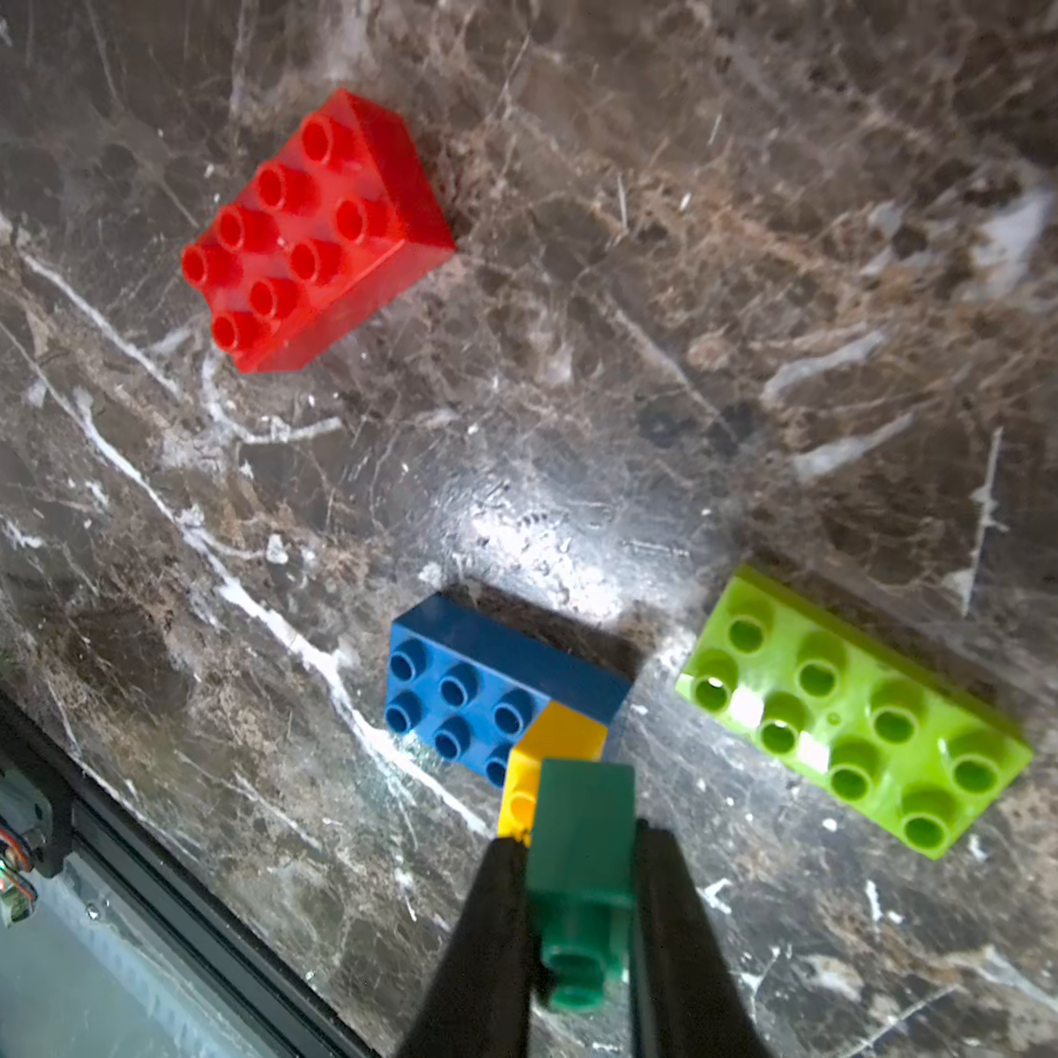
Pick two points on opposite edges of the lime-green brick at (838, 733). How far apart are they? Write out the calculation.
True size ≈ 3.2 cm
Edges: (809, 779), (893, 650)
Apparent size = √((893 - 809)² + (779 - 650)²) = 154 px
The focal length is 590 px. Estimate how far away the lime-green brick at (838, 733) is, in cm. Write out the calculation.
Depth = focal length · true size / apparent size = 590 · 3.2 / 154 = 12.3 cm
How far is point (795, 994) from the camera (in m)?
0.161
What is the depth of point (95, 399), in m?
0.213
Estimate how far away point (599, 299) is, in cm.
13.2
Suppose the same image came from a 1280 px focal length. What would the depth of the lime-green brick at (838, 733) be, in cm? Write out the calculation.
Depth = focal length · true size / apparent size = 1280 · 3.2 / 154 = 26.6 cm
